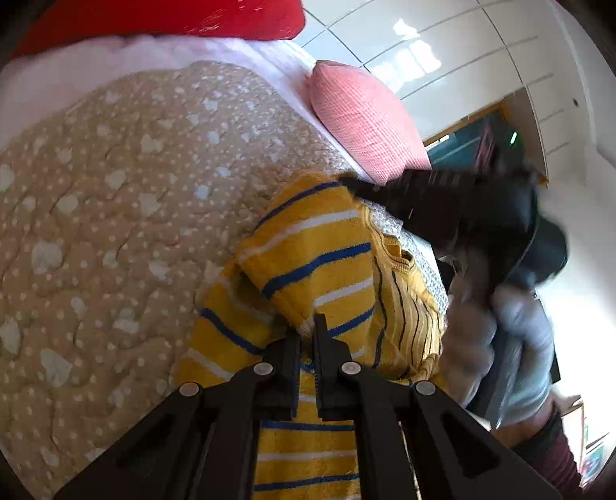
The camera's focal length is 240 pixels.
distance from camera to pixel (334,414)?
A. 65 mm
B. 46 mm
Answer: A
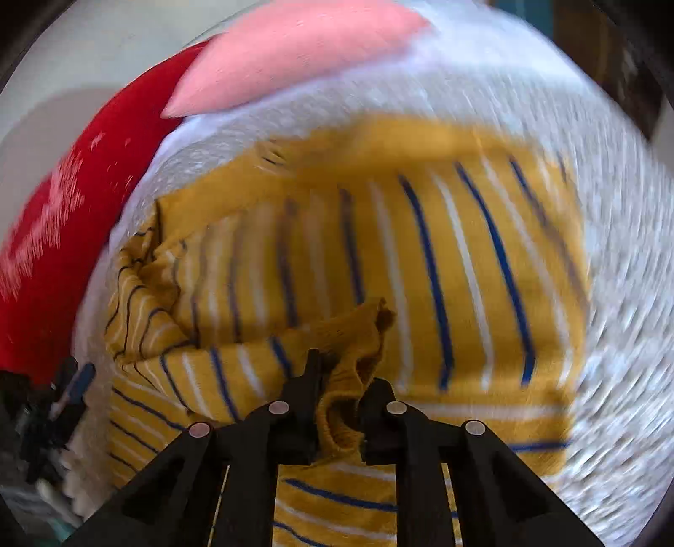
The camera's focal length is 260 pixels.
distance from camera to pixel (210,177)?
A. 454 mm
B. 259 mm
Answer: B
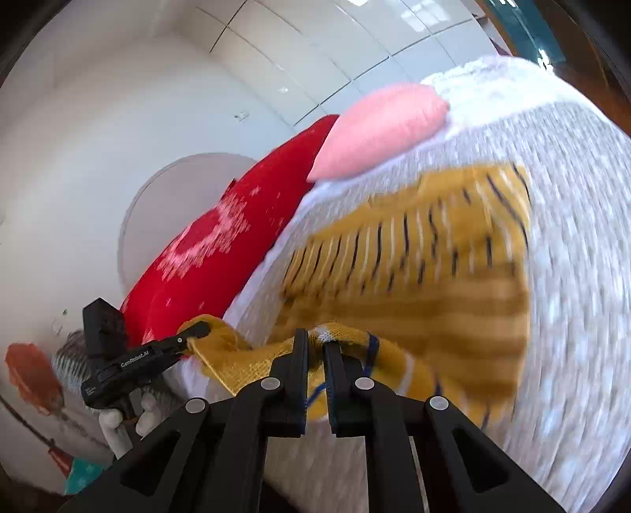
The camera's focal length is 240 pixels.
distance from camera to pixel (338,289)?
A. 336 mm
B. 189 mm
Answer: A
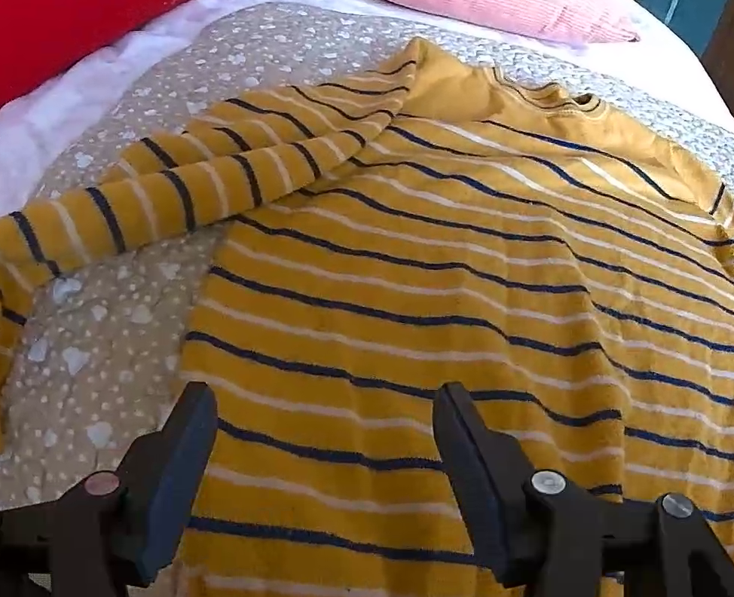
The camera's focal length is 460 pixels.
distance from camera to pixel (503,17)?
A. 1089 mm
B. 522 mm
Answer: B
